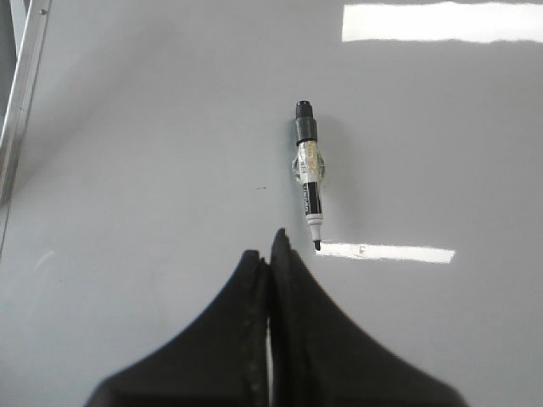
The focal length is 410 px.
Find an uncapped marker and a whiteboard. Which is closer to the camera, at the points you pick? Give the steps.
Uncapped marker: at (307, 174), depth ≈ 36.3 cm
Whiteboard: at (153, 153), depth ≈ 40.0 cm
Comparison: 36.3 < 40.0
Answer: uncapped marker
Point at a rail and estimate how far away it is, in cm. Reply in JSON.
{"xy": [19, 102], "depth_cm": 41.4}
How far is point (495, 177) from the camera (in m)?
0.38
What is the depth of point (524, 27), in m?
0.42
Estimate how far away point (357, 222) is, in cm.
37.6
